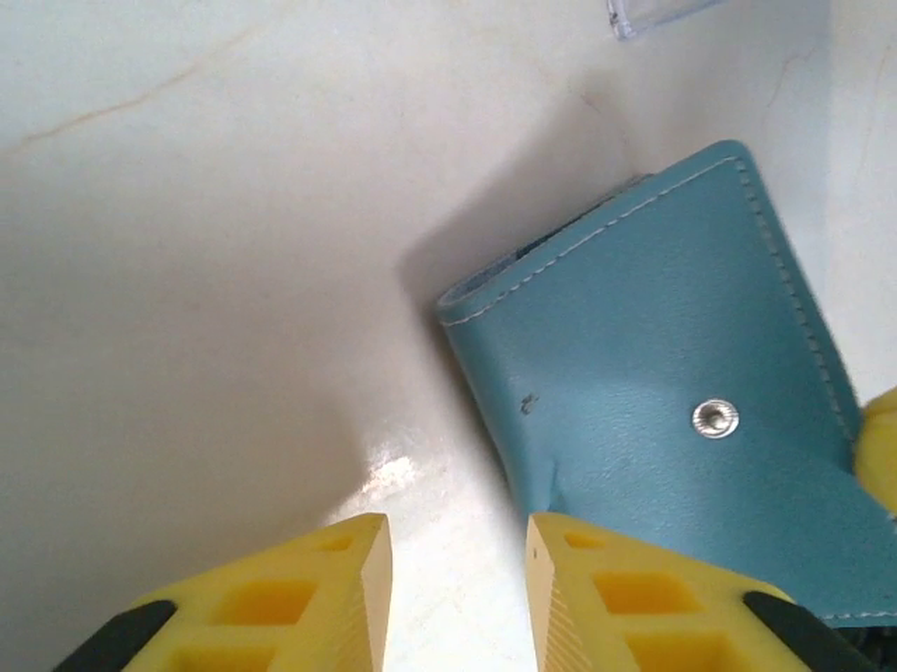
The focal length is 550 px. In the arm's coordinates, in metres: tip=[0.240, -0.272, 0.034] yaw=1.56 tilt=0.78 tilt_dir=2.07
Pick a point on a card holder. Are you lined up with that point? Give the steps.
Card holder: pixel (646, 353)
Going straight down, the gripper lands at: (394, 506)
Error right in the image ≈ 0.045 m
Error up in the image ≈ 0.029 m
Image right, in the arm's axes = (cos(yaw), sin(yaw)) = (cos(1.56), sin(1.56)) = (0.011, 1.000)
Image up, in the arm's axes = (-sin(yaw), cos(yaw)) = (-1.000, 0.011)
Move = error right * image right + error up * image up = 0.045 * (0.011, 1.000) + 0.029 * (-1.000, 0.011) = (-0.029, 0.045) m
New position = tip + move = (0.240, -0.272) + (-0.029, 0.045) = (0.211, -0.227) m
Distance to move = sqrt((-0.029)^2 + 0.045^2) = 0.054 m
Lined up (within 0.02 m)? 0.054 >= 0.02, so no
